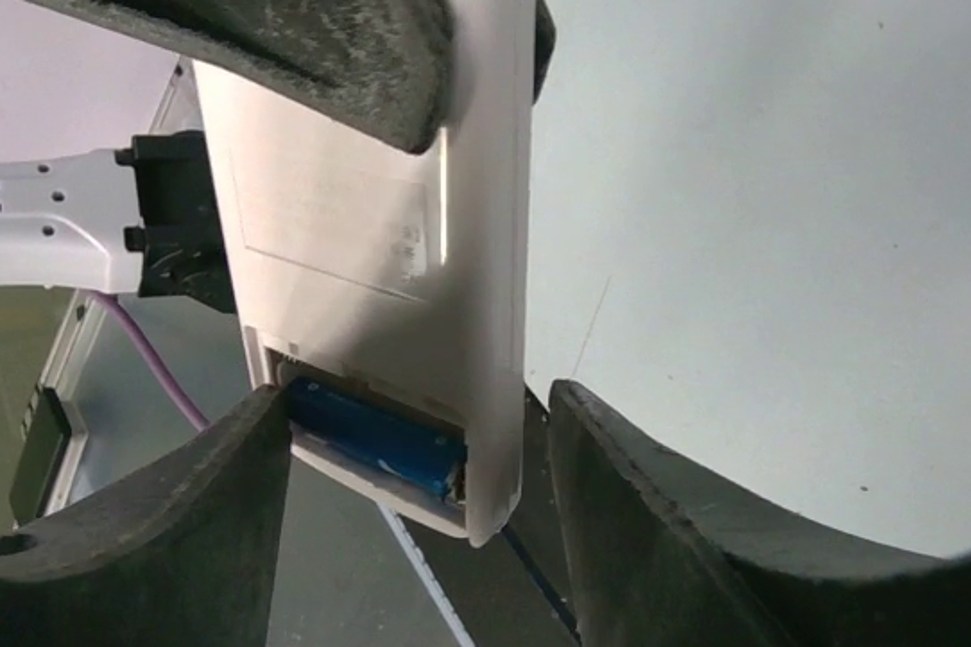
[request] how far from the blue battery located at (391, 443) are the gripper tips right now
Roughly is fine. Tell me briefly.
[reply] About 3 cm.
